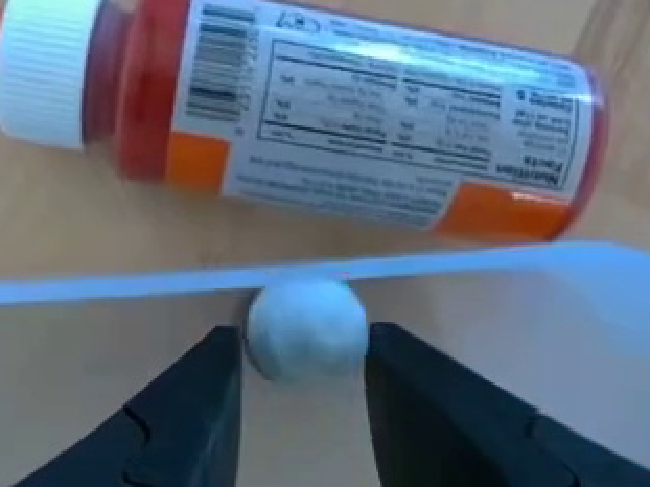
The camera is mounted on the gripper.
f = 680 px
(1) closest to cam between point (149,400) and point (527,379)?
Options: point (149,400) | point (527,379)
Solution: point (149,400)
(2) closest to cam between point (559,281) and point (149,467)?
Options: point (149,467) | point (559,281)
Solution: point (149,467)
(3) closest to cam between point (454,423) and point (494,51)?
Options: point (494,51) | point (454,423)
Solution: point (454,423)
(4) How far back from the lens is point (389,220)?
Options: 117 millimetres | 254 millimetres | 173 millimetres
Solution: 117 millimetres
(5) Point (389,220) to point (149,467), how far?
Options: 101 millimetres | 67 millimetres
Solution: 67 millimetres
